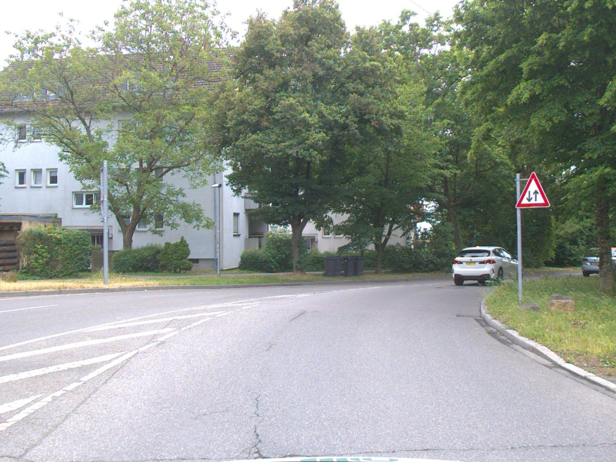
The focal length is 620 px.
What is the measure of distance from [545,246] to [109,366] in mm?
40391

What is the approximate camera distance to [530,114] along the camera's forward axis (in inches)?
642

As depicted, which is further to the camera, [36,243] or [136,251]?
[136,251]

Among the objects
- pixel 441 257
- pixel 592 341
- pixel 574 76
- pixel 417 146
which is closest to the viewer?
pixel 592 341

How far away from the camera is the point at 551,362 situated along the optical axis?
780 cm

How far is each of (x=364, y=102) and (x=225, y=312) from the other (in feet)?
46.3

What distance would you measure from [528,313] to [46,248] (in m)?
20.7

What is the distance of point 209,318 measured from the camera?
36.2ft

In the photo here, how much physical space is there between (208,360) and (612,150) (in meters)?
9.75

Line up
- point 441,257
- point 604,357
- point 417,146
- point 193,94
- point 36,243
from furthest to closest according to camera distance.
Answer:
point 441,257, point 193,94, point 417,146, point 36,243, point 604,357

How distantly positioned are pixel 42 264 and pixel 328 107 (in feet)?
43.4

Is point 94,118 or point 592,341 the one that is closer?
point 592,341

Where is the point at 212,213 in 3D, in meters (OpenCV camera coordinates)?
(-5.79, -1.02, 37.74)

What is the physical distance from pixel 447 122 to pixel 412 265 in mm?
8413

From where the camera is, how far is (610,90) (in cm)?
1221

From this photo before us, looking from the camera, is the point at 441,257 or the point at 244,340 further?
the point at 441,257

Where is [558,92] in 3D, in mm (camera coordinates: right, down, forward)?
(5879, -3101, 14483)

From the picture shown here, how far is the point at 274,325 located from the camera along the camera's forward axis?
34.6 feet

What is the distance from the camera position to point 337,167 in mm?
28182

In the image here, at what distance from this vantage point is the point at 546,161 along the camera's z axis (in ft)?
48.8

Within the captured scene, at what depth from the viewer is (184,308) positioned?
1263 cm

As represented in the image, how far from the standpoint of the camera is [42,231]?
25.5 meters

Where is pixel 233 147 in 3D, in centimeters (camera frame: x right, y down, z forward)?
(-288, -306, 2394)
